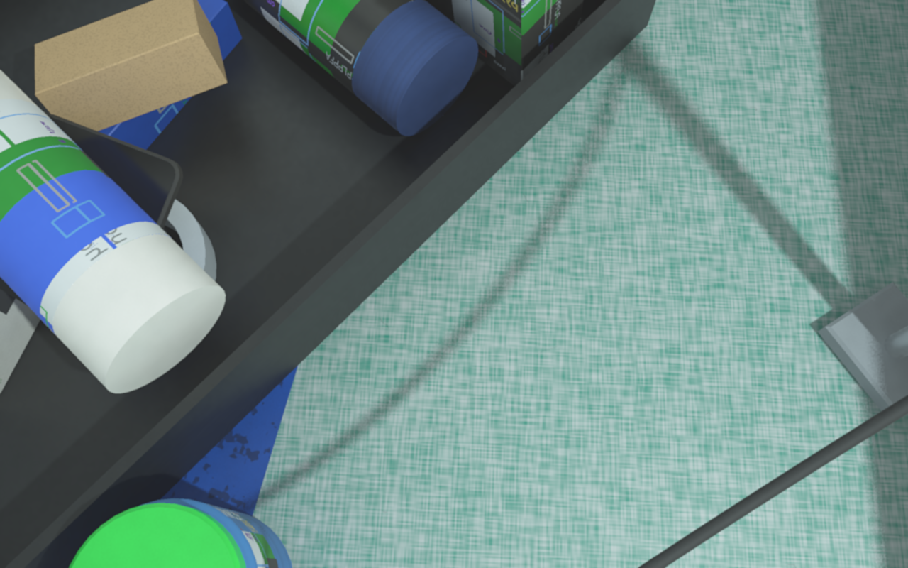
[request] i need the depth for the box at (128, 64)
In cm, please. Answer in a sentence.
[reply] Judging by eye, the box at (128, 64) is 48.3 cm from the camera.
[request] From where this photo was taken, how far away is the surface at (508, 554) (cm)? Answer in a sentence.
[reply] From the lens, the surface at (508, 554) is about 47.4 cm away.
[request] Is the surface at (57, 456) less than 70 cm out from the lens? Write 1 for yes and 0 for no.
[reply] 1
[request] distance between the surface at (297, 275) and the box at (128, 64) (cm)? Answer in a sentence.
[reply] The distance separating the surface at (297, 275) and the box at (128, 64) is roughly 16.0 cm.
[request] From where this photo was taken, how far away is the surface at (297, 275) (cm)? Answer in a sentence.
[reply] The picture puts the surface at (297, 275) at a depth of 52.6 cm.
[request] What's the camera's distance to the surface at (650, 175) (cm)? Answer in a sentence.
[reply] From the viewpoint of this photo, the surface at (650, 175) is 55.4 cm away.
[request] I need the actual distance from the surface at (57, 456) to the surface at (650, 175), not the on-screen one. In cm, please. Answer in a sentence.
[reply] The Euclidean distance from the surface at (57, 456) to the surface at (650, 175) measures 41.4 cm.
